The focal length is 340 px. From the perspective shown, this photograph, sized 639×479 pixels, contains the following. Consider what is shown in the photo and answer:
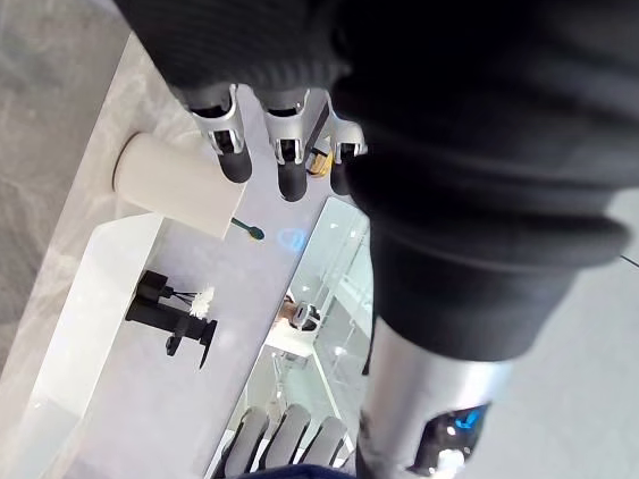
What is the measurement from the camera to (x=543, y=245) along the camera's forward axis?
0.196 ft

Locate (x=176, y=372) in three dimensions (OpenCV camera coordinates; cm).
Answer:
(-31.4, 29.5, 77.4)

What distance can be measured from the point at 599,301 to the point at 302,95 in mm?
932

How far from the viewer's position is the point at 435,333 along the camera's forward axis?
70mm

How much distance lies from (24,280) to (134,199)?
10.9 cm

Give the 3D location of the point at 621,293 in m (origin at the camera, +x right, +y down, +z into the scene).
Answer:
(0.674, 0.120, 0.749)

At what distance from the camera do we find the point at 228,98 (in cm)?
11.7

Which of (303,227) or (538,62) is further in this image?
(303,227)

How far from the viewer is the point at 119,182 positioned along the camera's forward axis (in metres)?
0.325

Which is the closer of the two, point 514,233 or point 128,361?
point 514,233

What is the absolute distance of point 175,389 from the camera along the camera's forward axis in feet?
2.560

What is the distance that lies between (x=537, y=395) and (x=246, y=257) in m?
0.763

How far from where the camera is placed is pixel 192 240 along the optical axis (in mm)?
728

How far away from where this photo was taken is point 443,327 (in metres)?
0.069

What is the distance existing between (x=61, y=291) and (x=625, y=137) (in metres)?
0.369

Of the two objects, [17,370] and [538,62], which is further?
[17,370]

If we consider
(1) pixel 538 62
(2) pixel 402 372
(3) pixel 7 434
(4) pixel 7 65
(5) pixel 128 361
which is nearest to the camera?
(1) pixel 538 62

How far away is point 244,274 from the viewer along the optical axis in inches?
30.08

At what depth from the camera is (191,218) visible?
35.3 cm

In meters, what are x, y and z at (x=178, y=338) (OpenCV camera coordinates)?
(-0.290, 0.206, 0.727)

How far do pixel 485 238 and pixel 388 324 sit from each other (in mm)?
28

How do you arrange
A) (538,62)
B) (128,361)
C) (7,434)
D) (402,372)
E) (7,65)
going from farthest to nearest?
1. (128,361)
2. (7,434)
3. (7,65)
4. (402,372)
5. (538,62)

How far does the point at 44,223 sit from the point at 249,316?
0.564m
